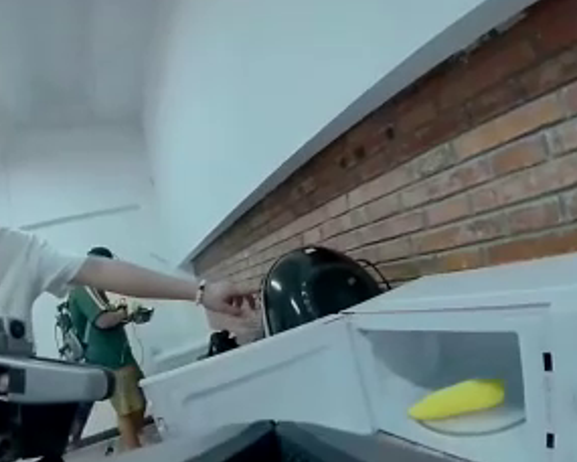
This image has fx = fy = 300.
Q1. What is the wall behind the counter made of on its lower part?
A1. Reddish-brown bricks

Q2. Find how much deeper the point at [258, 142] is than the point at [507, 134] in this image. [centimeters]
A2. 51

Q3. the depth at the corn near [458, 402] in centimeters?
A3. 41

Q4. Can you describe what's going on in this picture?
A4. An arm reaches toward a shiny black rounded object beside a brick wall, while a yellow item sits inside an open white microwave-like compartment and a person in a green shirt stands in the background.

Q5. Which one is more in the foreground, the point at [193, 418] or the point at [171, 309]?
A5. point at [193, 418]

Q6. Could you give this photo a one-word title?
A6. Reaching

